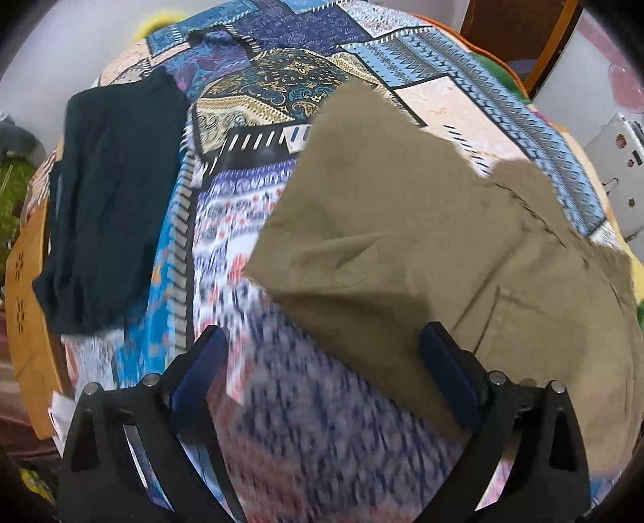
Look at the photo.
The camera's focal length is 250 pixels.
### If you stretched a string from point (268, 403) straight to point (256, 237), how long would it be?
3.6 inches

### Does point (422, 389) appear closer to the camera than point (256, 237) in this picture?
Yes

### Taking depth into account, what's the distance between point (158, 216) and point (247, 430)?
6.4 inches

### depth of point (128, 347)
7.6 inches

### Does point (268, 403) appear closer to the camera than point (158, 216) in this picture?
Yes

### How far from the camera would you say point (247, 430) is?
3.5 inches

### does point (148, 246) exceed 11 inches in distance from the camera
No

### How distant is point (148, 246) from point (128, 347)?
5.4 inches

